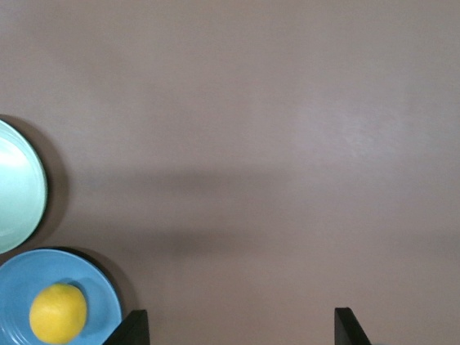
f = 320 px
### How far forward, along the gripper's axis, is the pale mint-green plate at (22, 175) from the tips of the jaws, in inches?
11.1 in along the approach axis.

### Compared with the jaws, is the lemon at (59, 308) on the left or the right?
It's left for the lemon at (59, 308).

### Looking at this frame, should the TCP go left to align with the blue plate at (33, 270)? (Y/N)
Y.

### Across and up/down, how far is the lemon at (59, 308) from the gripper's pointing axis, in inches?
To line the gripper up with the lemon at (59, 308) in its own frame, it should move 10.0 in left and 4.5 in down.

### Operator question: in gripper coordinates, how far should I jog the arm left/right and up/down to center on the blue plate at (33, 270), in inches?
To center the blue plate at (33, 270) on the tool axis, the gripper moves 12.5 in left and 3.1 in down.

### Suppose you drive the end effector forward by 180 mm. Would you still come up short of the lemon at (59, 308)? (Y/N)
Y.

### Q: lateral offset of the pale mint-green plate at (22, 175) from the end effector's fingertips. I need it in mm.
For the pale mint-green plate at (22, 175): 321 mm left.

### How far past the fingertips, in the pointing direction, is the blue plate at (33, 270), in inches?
Roughly 11.2 in ahead of the tips.

